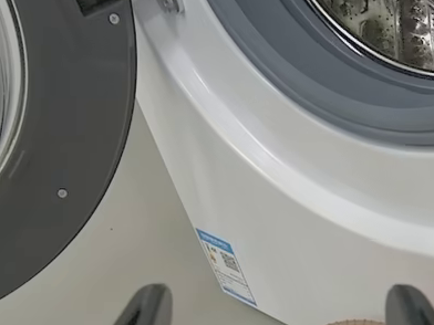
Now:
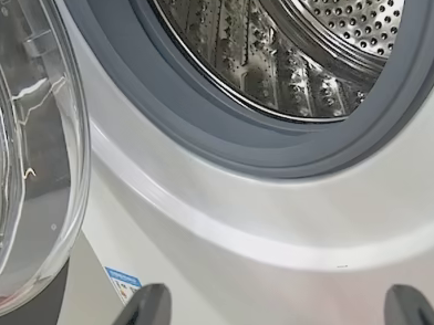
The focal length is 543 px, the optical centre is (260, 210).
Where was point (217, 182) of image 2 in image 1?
[324, 143]
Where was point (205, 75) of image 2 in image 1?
[322, 18]
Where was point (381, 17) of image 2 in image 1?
out of view
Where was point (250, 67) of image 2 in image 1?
[370, 15]
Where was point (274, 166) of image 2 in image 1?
[400, 129]
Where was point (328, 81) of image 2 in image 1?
out of view
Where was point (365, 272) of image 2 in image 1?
out of view
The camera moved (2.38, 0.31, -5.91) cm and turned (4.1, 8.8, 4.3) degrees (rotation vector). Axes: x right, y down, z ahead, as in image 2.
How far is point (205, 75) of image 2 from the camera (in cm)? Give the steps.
Match in image 1: (322, 18)
Lens distortion: small
With the camera's turn undone = (322, 18) rotated by (-4.1, -8.8, -4.3) degrees = (225, 60)
Shift in x = 225 - 205 = 20 px
Pixels from centre = 225 - 260 = -35 px
Depth = (focal length × move right - pixels from centre × move ahead) / shift = (543 × 2.38 - (-35) × (-5.91)) / 20 = (1292.34 - 206.85) / 20 = 1085.49 / 20 = 54.3 cm
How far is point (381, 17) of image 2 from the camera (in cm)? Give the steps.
Match in image 1: out of view, so can't triangulate
Depth by eye ≈ 70.0 cm
